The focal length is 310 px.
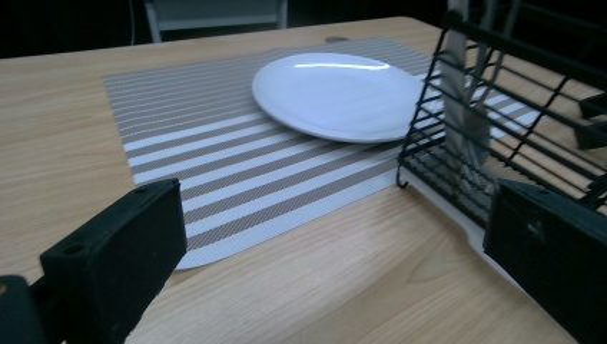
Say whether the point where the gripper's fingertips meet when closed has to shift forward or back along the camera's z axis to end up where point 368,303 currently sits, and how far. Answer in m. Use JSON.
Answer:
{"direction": "forward", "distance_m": 0.066}

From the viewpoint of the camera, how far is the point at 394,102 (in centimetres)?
35.6

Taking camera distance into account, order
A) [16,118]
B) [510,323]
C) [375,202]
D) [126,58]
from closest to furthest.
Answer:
1. [510,323]
2. [375,202]
3. [16,118]
4. [126,58]

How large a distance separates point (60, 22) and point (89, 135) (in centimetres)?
182.7

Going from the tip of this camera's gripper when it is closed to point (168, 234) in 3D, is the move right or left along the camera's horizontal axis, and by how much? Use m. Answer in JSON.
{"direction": "left", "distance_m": 0.044}

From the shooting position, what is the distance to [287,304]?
17.6 centimetres

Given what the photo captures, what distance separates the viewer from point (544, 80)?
46.3 centimetres

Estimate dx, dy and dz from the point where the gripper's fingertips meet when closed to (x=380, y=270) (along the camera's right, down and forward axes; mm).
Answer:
(38, 54, 83)

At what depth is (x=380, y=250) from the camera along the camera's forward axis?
0.681 ft

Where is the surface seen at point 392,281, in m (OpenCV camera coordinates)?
(0.055, 0.067, 0.190)

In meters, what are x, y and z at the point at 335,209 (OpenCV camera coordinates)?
(0.023, 0.028, 0.232)

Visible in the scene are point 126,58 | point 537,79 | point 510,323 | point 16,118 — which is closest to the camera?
point 510,323

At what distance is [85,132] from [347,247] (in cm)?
25.2

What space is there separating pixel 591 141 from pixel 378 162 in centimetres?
23.4

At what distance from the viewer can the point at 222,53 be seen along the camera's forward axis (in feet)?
1.441

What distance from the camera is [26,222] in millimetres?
200

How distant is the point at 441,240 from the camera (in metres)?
0.217

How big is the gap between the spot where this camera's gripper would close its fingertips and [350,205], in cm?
12.7

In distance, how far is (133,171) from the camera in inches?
9.62

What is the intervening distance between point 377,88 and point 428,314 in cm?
27.5

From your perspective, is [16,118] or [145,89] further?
[145,89]

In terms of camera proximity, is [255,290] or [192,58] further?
[192,58]

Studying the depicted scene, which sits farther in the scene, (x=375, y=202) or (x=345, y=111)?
(x=345, y=111)

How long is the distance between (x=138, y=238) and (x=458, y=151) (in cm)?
21.6

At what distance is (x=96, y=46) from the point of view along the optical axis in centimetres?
171.1

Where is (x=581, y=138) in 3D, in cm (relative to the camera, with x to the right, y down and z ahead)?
(29.1, -3.6, 32.3)

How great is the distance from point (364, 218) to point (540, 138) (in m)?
0.249
